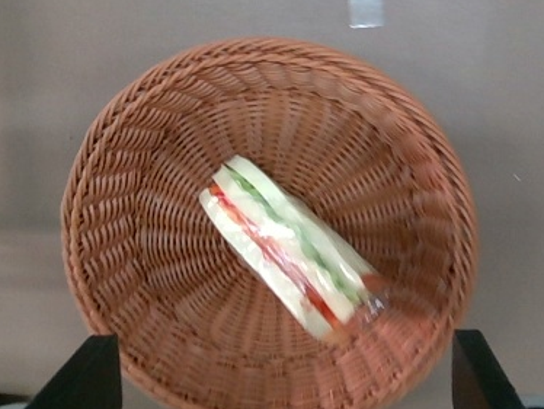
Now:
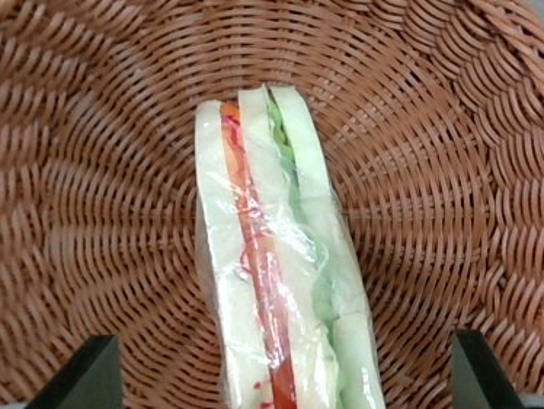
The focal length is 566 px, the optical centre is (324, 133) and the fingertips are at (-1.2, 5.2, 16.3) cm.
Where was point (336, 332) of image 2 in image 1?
[321, 259]
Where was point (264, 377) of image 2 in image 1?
[302, 298]
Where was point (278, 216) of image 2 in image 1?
[267, 225]
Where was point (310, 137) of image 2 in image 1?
[262, 179]
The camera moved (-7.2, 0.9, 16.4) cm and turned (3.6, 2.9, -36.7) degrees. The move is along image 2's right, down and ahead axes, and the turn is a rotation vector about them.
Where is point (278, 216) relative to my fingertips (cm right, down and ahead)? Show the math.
In image 1: (267, 225)
Lens distortion: small
With the camera's turn undone = (267, 225) rotated by (-3.6, -2.9, 36.7) degrees = (183, 198)
Shift in x = 183 - 278 = -95 px
Pixels from centre = 183 - 324 = -141 px
Depth = (focal length × move right - pixels from centre × move ahead) / shift = (566 × (-7.2) - (-141) × 16.4) / (-95) = (-4075.2 - (-2312.4)) / (-95) = -1762.8 / (-95) = 18.6 cm
Right of the camera = (x - centre x) × depth / focal length = (278 - 324) × 18.6 / 566 = -1.5 cm
Down from the camera = (y - centre y) × depth / focal length = (216 - 133) × 18.6 / 566 = 2.7 cm
From the fingertips = (right, down, depth) - fingertips = (-1.5, 2.7, 18.6) - (-1.2, 5.2, 16.3) = (-0.3, -2.5, 2.3) cm
Between the fingers? no
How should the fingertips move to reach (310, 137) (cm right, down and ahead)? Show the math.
In image 1: (262, 179)
Lens distortion: small
With the camera's turn undone = (262, 179) rotated by (-3.6, -2.9, 36.7) degrees = (208, 157)
Shift in x = 208 - 310 = -102 px
Pixels from centre = 208 - 324 = -116 px
Depth = (focal length × move right - pixels from centre × move ahead) / shift = (566 × (-7.2) - (-116) × 16.4) / (-102) = (-4075.2 - (-1902.4)) / (-102) = -2172.8 / (-102) = 21.3 cm
Right of the camera = (x - centre x) × depth / focal length = (310 - 324) × 21.3 / 566 = -0.5 cm
Down from the camera = (y - centre y) × depth / focal length = (137 - 133) × 21.3 / 566 = 0.2 cm
From the fingertips = (right, down, depth) - fingertips = (-0.5, 0.2, 21.3) - (-1.2, 5.2, 16.3) = (0.7, -5.0, 5.0) cm
Between the fingers? no
